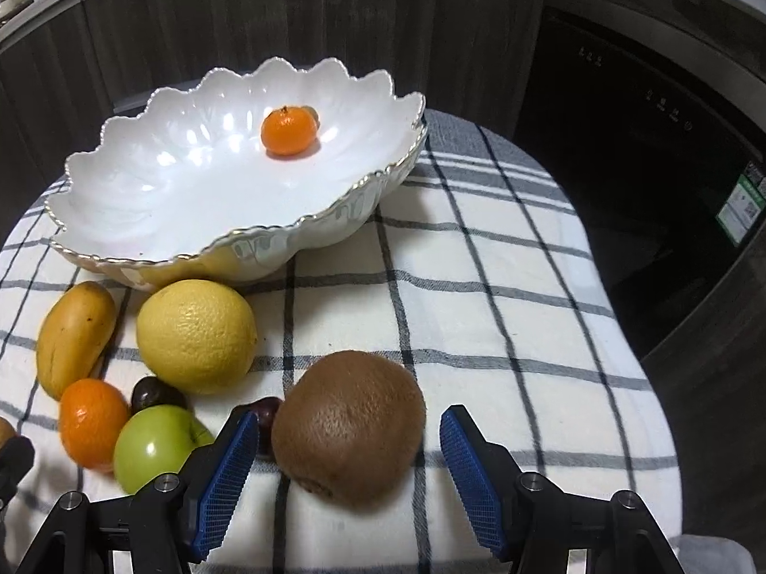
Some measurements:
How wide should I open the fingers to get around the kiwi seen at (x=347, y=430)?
5.1 cm
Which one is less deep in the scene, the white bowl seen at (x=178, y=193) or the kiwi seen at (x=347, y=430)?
The kiwi
